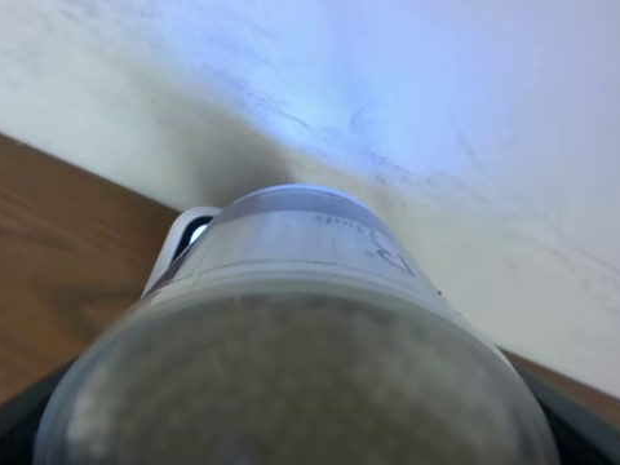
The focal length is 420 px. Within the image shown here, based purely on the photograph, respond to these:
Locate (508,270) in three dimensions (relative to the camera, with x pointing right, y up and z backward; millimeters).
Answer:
(159, -31, -348)

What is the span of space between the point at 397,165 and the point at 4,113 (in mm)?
284

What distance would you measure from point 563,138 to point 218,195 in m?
0.23

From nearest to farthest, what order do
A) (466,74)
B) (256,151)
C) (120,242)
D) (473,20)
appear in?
(473,20)
(466,74)
(256,151)
(120,242)

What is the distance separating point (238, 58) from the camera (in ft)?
0.76

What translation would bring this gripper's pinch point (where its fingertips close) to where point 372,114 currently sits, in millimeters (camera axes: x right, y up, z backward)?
(43, 103, -152)

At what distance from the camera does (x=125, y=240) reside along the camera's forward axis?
1.046 feet

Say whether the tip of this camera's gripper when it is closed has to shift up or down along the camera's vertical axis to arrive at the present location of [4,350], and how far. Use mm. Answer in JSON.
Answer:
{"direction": "down", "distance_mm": 40}

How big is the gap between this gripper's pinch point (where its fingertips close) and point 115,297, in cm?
24.2

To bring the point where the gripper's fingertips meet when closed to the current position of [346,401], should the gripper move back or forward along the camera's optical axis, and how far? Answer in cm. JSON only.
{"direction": "back", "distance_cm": 3.4}

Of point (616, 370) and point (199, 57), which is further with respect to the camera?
point (616, 370)

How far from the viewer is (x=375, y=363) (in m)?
0.06

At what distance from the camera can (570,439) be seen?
6.3 cm

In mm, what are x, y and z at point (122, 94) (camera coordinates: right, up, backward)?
(-122, 89, -262)

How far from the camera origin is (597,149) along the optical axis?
24.7cm

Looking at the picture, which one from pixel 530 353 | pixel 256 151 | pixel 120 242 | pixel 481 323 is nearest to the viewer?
pixel 256 151

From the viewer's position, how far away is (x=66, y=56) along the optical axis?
0.800 feet

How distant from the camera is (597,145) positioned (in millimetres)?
244

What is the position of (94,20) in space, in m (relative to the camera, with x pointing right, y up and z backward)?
(-0.119, 0.118, -0.222)

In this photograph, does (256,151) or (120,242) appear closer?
(256,151)

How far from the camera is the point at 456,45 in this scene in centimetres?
20.9

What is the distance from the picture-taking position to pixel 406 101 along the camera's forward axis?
0.778 feet

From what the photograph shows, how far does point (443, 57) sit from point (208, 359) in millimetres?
205

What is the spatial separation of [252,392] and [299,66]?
20.3 cm
